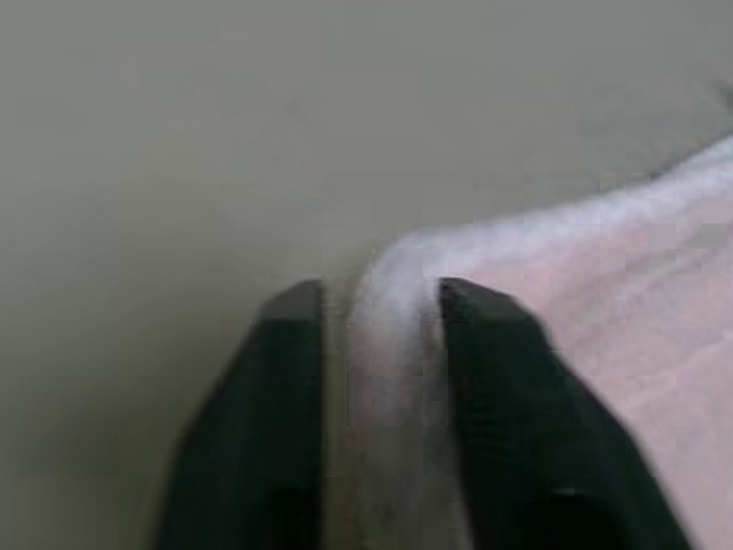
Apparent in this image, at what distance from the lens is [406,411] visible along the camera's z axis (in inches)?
3.50

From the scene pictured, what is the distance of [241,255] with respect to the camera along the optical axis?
122 mm

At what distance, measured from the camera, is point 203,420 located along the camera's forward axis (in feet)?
0.22

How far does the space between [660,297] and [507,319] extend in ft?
0.24

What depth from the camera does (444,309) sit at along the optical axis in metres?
0.09

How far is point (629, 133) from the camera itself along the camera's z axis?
20.5 centimetres

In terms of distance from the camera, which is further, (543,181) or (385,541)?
(543,181)

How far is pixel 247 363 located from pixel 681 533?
0.159 feet

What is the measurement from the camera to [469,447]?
0.238 feet

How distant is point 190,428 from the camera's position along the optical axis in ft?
0.22

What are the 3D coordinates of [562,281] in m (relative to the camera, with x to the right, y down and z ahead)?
(0.040, 0.001, 0.131)

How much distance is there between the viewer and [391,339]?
0.311ft

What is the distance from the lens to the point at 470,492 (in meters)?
0.07

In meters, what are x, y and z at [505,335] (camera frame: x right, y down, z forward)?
(0.017, 0.007, 0.079)

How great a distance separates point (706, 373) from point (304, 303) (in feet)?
0.32

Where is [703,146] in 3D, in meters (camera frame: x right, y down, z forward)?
(0.112, -0.043, 0.212)

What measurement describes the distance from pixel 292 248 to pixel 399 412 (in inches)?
1.93

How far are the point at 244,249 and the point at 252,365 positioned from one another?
54mm

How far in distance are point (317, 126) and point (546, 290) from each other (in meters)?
0.07
